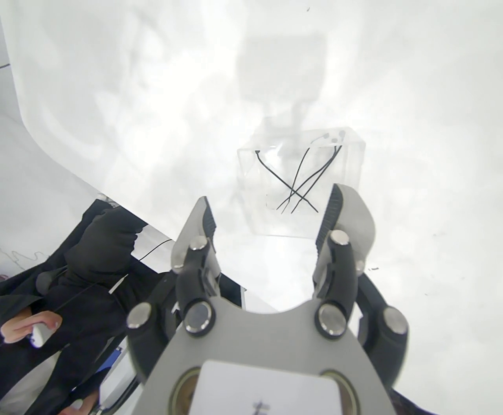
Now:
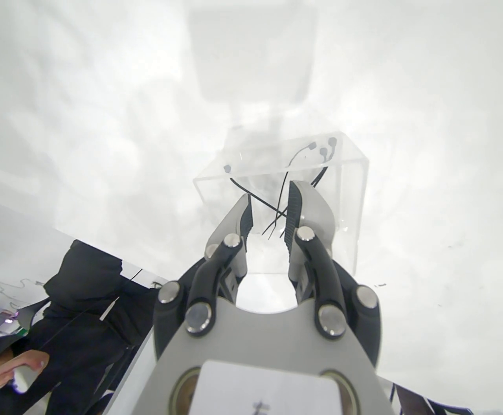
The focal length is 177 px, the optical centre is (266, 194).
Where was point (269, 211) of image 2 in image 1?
[285, 189]
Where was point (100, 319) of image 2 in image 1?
[109, 292]
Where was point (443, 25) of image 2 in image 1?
[430, 52]
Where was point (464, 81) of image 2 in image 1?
[445, 94]
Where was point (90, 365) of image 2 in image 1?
[95, 334]
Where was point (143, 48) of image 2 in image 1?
[209, 53]
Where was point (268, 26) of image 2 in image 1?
[302, 44]
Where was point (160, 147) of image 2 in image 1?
[205, 128]
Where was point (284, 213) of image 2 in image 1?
[297, 193]
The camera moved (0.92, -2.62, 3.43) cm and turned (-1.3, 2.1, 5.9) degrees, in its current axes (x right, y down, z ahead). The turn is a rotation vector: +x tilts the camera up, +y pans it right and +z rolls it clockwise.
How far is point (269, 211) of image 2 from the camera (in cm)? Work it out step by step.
In image 1: (285, 189)
Lens distortion: small
Without the rotation = (285, 189) rotated by (1.3, -2.1, -5.9) degrees = (278, 183)
Parallax in y = 183 - 211 = -28 px
Pixels from centre = 183 - 194 = -11 px
Depth = (focal length * move down - pixels from centre * move ahead) / parallax = (177 * (-2.62) - (-11) * 3.43) / (-28) = (-463.74 - (-37.73)) / (-28) = -426.01 / (-28) = 15.2 cm
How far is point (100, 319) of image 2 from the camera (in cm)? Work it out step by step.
In image 1: (109, 292)
Lens distortion: small
Without the rotation = (109, 292) rotated by (1.3, -2.1, -5.9) degrees = (110, 306)
Parallax in y = 306 - 319 = -13 px
Pixels from centre = 306 - 194 = 112 px
Depth = (focal length * move down - pixels from centre * move ahead) / parallax = (177 * (-2.62) - 112 * 3.43) / (-13) = (-463.74 - 384.16) / (-13) = -847.9 / (-13) = 65.2 cm
